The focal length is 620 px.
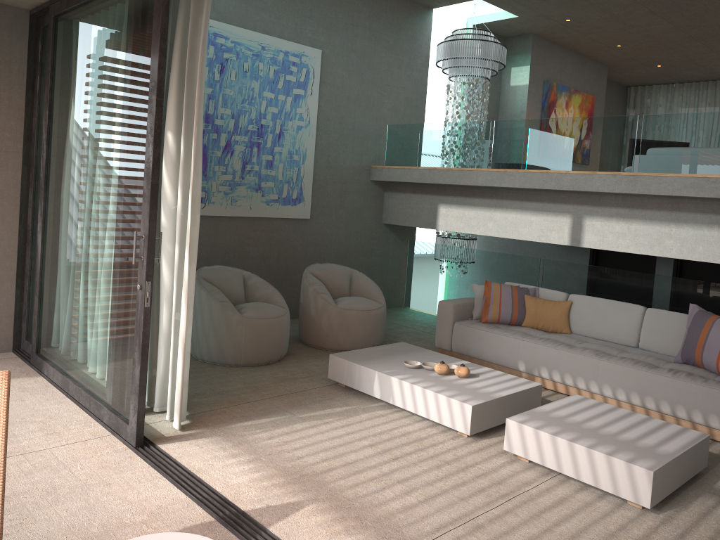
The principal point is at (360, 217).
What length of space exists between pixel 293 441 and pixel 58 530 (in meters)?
1.46

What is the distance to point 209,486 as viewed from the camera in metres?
3.26

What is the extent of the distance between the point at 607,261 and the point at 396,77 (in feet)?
12.2

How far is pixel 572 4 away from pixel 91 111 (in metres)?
6.49

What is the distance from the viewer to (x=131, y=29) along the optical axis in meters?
3.88

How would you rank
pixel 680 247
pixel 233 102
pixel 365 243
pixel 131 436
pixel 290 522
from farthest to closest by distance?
pixel 365 243
pixel 233 102
pixel 680 247
pixel 131 436
pixel 290 522

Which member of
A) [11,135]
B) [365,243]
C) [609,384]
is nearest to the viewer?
[609,384]

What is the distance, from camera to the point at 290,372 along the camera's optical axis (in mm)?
5386

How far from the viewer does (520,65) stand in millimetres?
9955

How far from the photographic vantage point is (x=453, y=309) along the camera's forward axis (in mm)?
6132

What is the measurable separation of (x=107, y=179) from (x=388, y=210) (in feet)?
15.9

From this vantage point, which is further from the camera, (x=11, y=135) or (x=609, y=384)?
(x=11, y=135)

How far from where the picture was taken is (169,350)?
13.8 ft

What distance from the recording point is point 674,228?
19.0 ft

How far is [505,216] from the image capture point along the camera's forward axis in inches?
280

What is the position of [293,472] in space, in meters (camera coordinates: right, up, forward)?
(-0.37, -1.43, 3.49)

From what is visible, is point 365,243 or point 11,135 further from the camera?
point 365,243

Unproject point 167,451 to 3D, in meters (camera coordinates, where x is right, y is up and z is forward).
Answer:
(-1.13, -1.37, 3.65)

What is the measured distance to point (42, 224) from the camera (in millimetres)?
4971

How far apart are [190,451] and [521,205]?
15.1 ft

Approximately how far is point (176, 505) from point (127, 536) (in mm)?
325

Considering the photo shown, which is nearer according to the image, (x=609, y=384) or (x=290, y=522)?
(x=290, y=522)

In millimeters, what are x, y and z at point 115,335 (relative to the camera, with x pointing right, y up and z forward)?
(-1546, -741, 3931)
